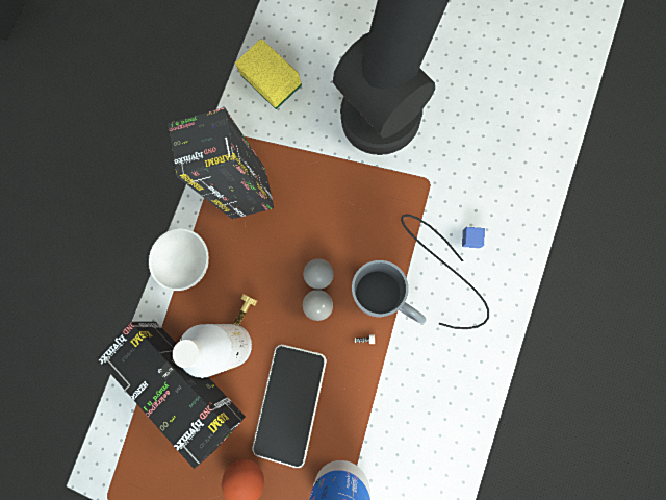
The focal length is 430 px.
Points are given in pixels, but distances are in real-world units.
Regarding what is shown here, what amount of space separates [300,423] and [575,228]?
4.357ft

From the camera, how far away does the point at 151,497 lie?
600 millimetres

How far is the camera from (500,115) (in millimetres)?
652

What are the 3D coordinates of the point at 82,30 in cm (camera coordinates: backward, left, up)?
(-183.2, 110.3, 96.6)

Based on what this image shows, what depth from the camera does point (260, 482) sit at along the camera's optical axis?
21.91 inches

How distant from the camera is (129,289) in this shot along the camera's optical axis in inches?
64.07

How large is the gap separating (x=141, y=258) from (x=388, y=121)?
4.548 ft

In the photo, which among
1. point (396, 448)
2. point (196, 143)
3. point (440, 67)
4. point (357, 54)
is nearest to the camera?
point (196, 143)

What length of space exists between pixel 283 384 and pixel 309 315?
108 millimetres

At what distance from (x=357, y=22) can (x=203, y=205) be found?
38.1cm

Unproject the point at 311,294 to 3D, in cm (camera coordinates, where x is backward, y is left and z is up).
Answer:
(-59.4, 3.0, -6.1)

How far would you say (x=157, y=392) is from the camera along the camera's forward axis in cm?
55.0

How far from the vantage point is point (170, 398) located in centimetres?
54.7

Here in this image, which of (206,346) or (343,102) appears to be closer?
(206,346)

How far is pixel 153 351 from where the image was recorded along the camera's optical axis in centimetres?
55.9

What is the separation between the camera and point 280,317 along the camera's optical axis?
627 millimetres

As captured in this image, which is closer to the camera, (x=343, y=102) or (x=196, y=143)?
(x=196, y=143)
